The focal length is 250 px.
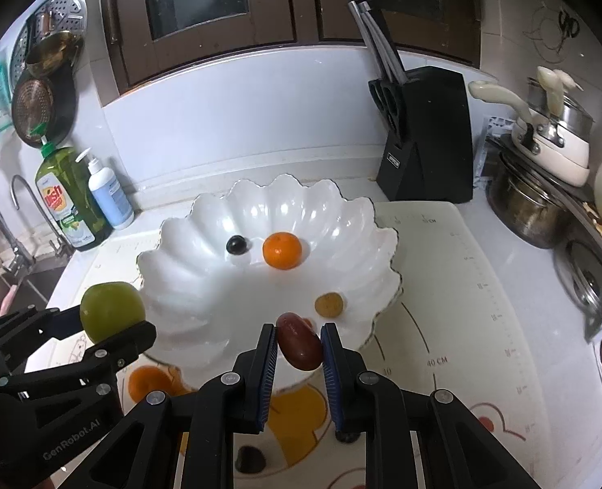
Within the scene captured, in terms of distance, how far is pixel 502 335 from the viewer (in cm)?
20.7

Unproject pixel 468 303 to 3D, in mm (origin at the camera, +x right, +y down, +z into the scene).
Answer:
(203, 67, 247)

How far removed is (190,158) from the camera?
421 mm

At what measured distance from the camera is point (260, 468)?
0.137 metres

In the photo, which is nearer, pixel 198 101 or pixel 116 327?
pixel 116 327

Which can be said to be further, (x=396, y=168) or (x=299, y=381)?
(x=396, y=168)

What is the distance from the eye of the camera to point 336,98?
1.210 feet

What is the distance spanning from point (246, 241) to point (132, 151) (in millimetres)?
319

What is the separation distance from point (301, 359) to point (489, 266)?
12.81 inches

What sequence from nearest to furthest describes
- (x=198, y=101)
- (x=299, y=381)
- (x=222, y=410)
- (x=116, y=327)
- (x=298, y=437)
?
(x=222, y=410), (x=116, y=327), (x=299, y=381), (x=298, y=437), (x=198, y=101)

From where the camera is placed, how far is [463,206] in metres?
0.384

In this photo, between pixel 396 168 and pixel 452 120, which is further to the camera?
pixel 396 168

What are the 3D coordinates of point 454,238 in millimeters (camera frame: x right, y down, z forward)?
(230, -13, 325)

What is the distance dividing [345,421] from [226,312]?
227mm

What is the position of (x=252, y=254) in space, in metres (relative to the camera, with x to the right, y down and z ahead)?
(-0.063, 0.013, 0.320)

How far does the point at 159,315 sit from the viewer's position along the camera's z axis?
225mm

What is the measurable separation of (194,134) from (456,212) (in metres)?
0.473

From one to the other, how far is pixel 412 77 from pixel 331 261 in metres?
0.267

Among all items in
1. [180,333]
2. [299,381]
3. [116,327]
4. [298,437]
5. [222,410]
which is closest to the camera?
[222,410]

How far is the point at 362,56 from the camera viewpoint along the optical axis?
0.313m

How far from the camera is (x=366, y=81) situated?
13.56 inches

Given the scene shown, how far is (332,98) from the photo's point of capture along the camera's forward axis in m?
0.368

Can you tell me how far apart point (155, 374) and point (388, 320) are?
9.57 inches
